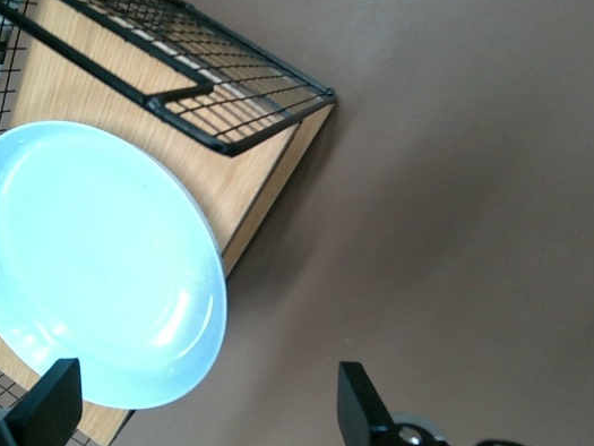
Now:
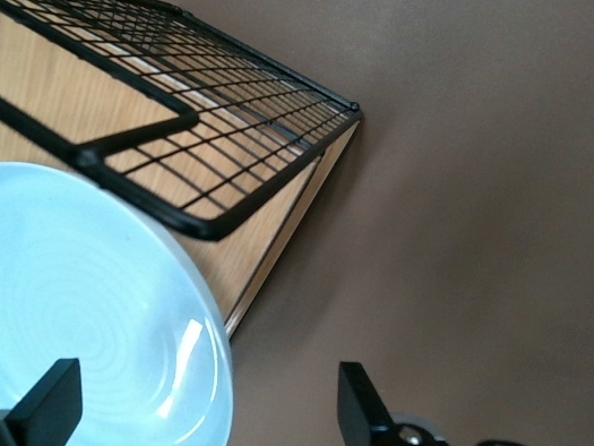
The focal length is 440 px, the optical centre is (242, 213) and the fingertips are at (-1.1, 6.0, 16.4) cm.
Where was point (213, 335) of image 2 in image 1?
[213, 266]
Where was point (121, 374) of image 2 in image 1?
[133, 301]
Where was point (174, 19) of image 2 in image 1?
[178, 11]
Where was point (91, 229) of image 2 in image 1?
[116, 177]
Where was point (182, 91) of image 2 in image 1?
[197, 69]
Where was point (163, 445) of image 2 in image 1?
[165, 361]
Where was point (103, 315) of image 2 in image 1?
[121, 251]
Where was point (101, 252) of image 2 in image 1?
[123, 197]
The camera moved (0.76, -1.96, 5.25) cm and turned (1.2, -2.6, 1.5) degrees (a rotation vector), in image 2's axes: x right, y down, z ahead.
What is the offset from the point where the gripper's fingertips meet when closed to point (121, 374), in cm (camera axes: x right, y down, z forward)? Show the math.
In image 1: (133, 301)
Lens distortion: small
Corrected for the turn = (133, 301) rotated by (-1.2, 2.6, -1.5) degrees = (156, 312)
Shift in y = 312 - 374 = -62 px
Pixels from centre = 312 - 213 = 99 px
Depth = (focal length * move down - pixels from centre * move ahead) / shift = (440 * (-1.96) - 99 * 5.25) / (-62) = (-862.4 - 519.75) / (-62) = -1382.15 / (-62) = 22.3 cm
Right of the camera = (x - centre x) * depth / focal length = (121 - 242) * 22.3 / 440 = -6.1 cm
Down from the camera = (y - centre y) * depth / focal length = (374 - 213) * 22.3 / 440 = 8.2 cm
Offset = (right, down, depth) - fingertips = (-6.1, 8.2, 22.3) - (-1.1, 6.0, 16.4) = (-5.0, 2.2, 5.9) cm
Between the fingers? no
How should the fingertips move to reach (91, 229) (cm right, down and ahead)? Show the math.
In image 1: (116, 177)
Lens distortion: small
Corrected for the turn = (116, 177) rotated by (-1.2, 2.6, -1.5) degrees = (137, 190)
Shift in x = 137 - 91 = 46 px
Pixels from centre = 137 - 242 = -105 px
Depth = (focal length * move right - pixels from centre * move ahead) / shift = (440 * 0.76 - (-105) * 5.25) / 46 = (334.4 - (-551.25)) / 46 = 885.65 / 46 = 19.3 cm
Right of the camera = (x - centre x) * depth / focal length = (91 - 242) * 19.3 / 440 = -6.6 cm
Down from the camera = (y - centre y) * depth / focal length = (229 - 213) * 19.3 / 440 = 0.7 cm
Offset = (right, down, depth) - fingertips = (-6.6, 0.7, 19.3) - (-1.1, 6.0, 16.4) = (-5.5, -5.3, 2.9) cm
Between the fingers? no
